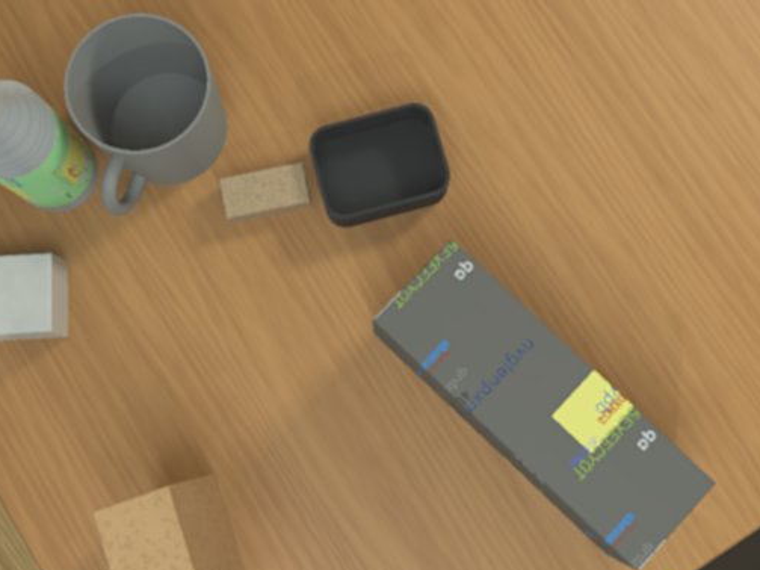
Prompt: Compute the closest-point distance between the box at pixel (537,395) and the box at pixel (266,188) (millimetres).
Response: 94

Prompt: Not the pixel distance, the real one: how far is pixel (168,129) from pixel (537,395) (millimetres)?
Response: 323

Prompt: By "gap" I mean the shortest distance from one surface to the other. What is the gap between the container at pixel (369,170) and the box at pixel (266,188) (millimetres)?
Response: 7

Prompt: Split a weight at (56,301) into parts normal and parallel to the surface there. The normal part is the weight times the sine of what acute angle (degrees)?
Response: 2

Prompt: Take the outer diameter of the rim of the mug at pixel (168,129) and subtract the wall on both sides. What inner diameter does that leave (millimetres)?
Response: 88

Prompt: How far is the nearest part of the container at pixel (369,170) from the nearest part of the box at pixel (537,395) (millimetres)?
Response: 41

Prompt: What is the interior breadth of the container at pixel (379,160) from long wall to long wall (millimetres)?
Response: 62

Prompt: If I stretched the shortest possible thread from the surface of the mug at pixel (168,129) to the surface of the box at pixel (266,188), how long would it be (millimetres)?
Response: 15

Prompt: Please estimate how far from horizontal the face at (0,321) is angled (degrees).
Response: 0

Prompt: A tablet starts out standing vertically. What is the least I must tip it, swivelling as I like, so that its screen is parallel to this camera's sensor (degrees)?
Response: 81

